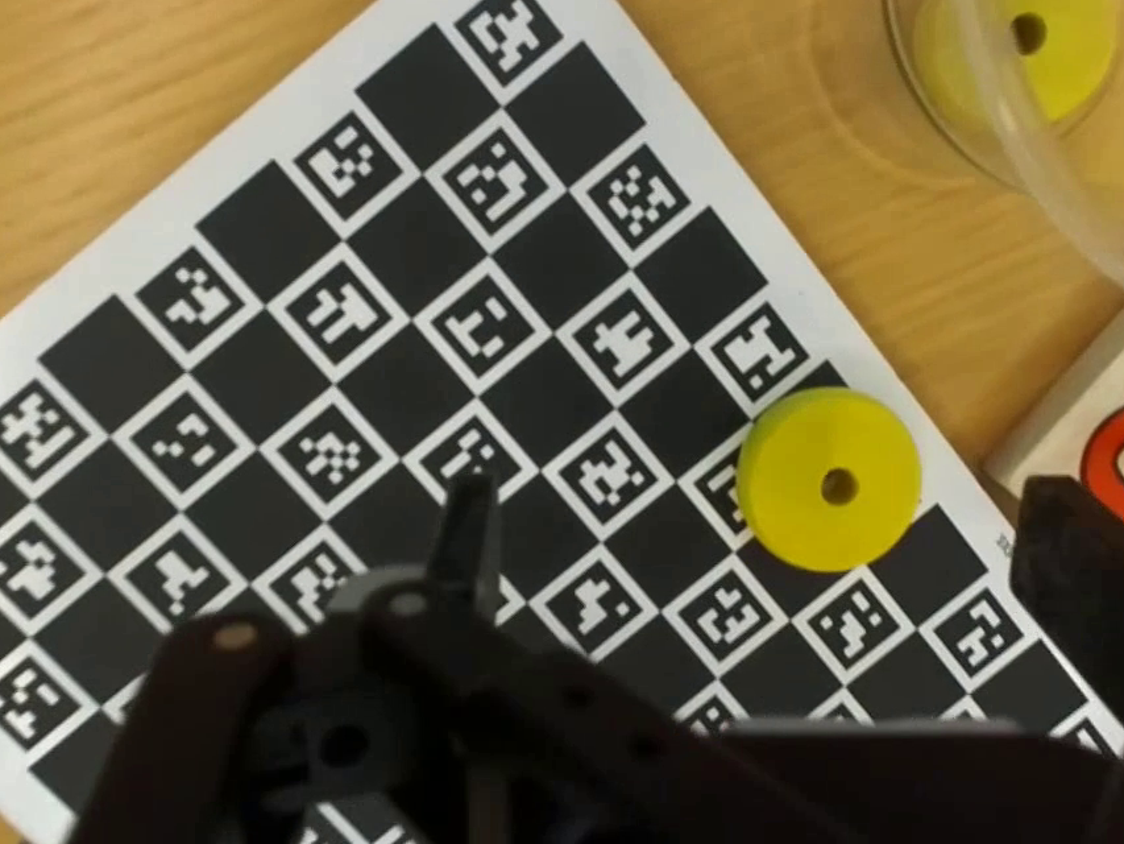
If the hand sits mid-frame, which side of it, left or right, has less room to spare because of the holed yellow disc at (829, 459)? right
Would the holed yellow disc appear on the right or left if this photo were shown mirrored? left
